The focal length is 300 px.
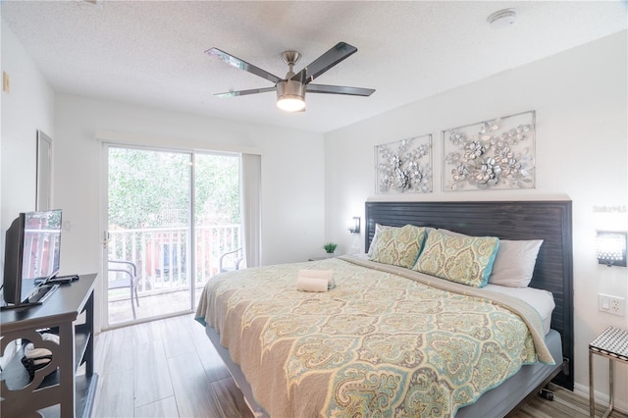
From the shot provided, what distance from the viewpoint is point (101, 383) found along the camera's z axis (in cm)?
230

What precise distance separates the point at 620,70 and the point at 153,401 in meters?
3.97

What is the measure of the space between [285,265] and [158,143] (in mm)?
2090

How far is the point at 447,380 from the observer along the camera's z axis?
1290 mm

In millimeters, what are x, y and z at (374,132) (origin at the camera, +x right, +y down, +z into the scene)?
(803, -1012, 3930)

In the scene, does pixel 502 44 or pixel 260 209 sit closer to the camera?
pixel 502 44

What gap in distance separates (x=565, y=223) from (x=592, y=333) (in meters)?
0.80

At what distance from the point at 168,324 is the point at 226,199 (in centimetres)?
170

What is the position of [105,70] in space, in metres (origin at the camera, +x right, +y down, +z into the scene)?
(-1.78, -1.18, 2.52)

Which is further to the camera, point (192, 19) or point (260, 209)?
point (260, 209)

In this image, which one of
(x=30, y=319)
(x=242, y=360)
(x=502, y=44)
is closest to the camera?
(x=30, y=319)

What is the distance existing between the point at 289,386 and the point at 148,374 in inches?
72.8

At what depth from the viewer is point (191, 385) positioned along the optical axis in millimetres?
2293

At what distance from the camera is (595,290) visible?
2.12 meters

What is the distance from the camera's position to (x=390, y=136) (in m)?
3.70

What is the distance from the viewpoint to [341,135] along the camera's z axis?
4.50 metres

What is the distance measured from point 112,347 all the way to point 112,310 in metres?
0.89

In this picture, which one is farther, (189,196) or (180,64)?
(189,196)

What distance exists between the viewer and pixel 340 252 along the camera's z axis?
179 inches

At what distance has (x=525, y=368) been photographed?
1.79m

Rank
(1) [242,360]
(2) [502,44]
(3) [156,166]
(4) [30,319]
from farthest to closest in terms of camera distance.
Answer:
1. (3) [156,166]
2. (2) [502,44]
3. (1) [242,360]
4. (4) [30,319]

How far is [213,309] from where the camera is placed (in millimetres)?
2398

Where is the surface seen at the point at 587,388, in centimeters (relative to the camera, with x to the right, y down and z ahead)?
(198, 130, 214)
